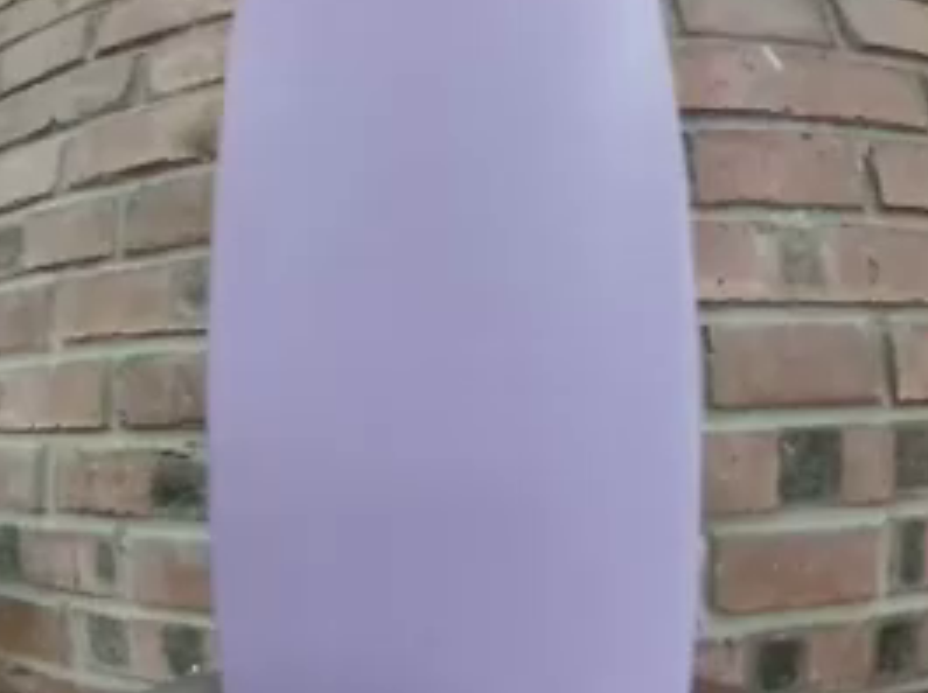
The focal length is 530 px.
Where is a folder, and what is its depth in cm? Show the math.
Location: (449, 414)
Edges: (211, 497), (702, 497)
Size in the image = 702 - 211 = 491 px
Physical size ~ 6.0 cm
Depth = focal length * physical size / size in the image = 530 * 6.0 / 491 = 6.5 cm
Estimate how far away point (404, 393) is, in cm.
6.1
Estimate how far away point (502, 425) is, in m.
0.060
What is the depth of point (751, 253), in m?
0.273
